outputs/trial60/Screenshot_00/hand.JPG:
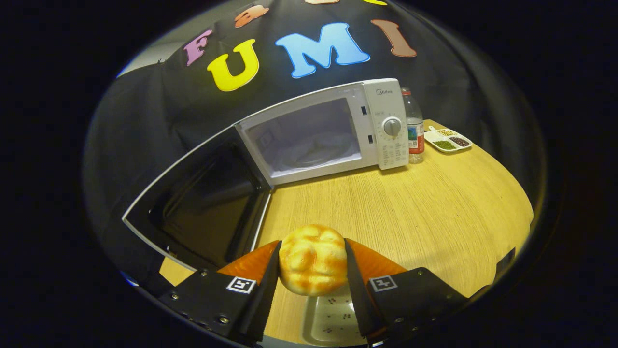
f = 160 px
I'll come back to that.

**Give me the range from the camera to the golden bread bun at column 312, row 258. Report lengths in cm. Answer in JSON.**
{"estimate_cm": 10.4}

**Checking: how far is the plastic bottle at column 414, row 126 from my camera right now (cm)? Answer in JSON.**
{"estimate_cm": 29.2}

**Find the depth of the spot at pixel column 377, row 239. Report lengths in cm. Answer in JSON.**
{"estimate_cm": 22.7}

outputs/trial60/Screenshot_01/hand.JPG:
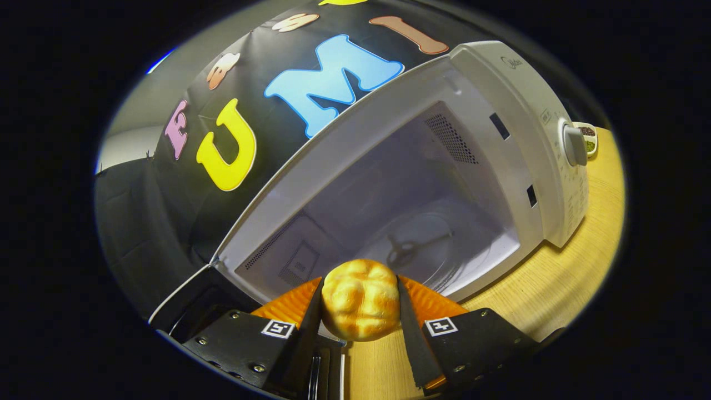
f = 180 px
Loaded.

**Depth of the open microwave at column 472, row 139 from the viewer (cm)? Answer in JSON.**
{"estimate_cm": 11.4}

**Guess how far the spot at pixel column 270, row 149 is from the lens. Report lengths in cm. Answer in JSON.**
{"estimate_cm": 46.6}

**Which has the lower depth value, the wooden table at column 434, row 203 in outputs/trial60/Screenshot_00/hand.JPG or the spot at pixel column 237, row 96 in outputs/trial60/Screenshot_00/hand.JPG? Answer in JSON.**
{"estimate": "wooden table at column 434, row 203 in outputs/trial60/Screenshot_00/hand.JPG"}

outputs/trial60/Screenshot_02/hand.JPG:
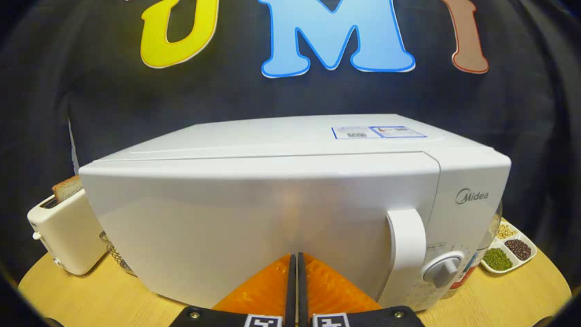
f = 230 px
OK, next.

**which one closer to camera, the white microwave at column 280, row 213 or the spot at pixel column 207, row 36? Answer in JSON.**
{"estimate": "white microwave at column 280, row 213"}

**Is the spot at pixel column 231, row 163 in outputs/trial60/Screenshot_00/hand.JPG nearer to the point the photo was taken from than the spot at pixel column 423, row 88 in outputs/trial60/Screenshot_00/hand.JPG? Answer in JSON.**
{"estimate": true}

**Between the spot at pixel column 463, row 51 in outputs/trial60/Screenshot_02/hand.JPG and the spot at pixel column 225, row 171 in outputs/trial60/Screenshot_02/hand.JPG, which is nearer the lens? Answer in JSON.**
{"estimate": "spot at pixel column 225, row 171 in outputs/trial60/Screenshot_02/hand.JPG"}

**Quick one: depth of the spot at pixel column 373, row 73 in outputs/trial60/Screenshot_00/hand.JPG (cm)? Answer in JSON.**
{"estimate_cm": 46.8}

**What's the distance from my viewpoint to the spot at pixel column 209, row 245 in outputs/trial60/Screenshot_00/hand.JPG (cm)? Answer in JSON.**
{"estimate_cm": 17.8}

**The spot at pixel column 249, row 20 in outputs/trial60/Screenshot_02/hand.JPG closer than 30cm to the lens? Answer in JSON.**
{"estimate": false}

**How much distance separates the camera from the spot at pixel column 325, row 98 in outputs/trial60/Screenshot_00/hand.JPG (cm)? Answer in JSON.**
{"estimate_cm": 26.7}

